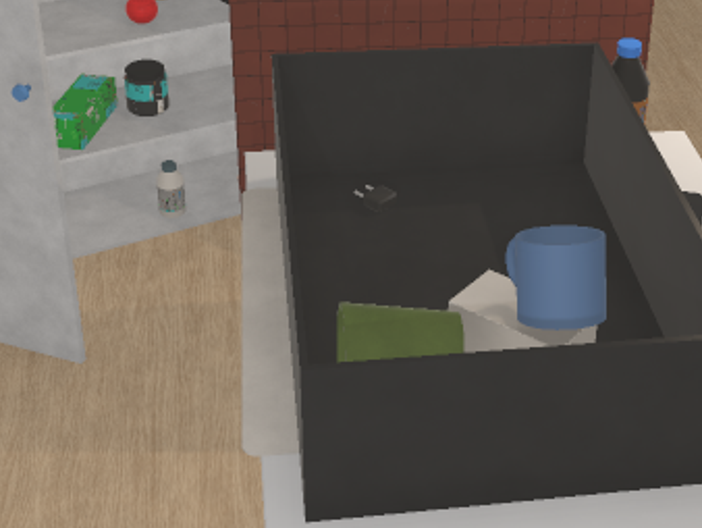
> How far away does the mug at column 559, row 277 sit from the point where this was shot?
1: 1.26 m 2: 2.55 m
1
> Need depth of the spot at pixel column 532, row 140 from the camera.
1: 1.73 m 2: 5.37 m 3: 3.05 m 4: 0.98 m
1
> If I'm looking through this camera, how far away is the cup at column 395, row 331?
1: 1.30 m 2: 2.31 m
1
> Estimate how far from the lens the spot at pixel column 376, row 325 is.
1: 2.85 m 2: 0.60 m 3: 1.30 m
3
